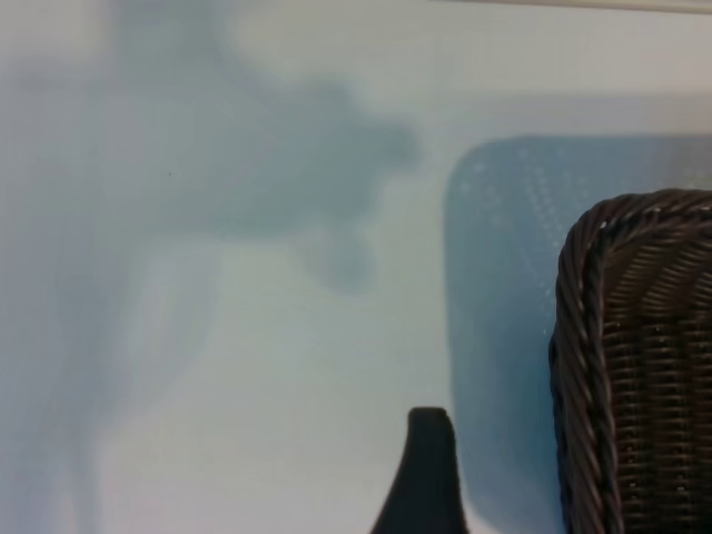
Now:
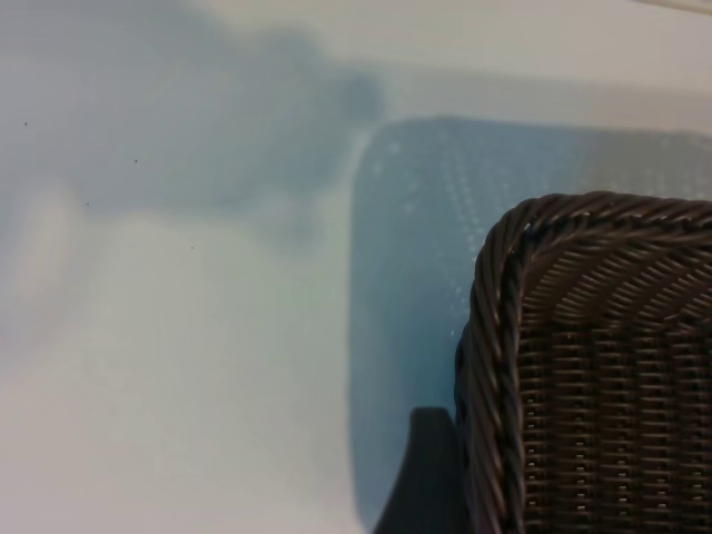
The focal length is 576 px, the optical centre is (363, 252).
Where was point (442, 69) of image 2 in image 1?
[517, 95]
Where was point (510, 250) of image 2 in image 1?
[589, 246]
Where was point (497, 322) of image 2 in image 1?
[582, 309]
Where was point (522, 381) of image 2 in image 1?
[613, 368]
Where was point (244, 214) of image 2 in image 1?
[352, 233]
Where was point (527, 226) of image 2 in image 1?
[604, 224]
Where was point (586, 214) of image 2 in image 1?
[657, 209]
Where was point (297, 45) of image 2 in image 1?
[388, 88]
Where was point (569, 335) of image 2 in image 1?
[657, 327]
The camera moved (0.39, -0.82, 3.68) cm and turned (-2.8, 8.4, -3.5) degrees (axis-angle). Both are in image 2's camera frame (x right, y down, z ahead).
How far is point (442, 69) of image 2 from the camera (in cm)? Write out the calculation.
Match in image 1: (517, 95)
Lens distortion: small
Without the rotation = (517, 95) rotated by (2.8, -8.4, 3.5) degrees = (441, 76)
Disparity in y = 76 - 69 = 7 px, too small to triangulate
Depth ≈ 26.3 cm
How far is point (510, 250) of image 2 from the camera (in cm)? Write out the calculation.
Match in image 1: (589, 246)
Lens distortion: small
Without the rotation = (589, 246) rotated by (2.8, -8.4, 3.5) degrees = (497, 229)
Disparity in y = 229 - 250 = -21 px
Pixels from centre = 229 - 252 = -23 px
Depth = (focal length * move down - pixels from centre * move ahead) / disparity = (576 * (-0.82) - (-23) * 3.68) / (-21) = (-472.32 - (-84.64)) / (-21) = -387.68 / (-21) = 18.5 cm
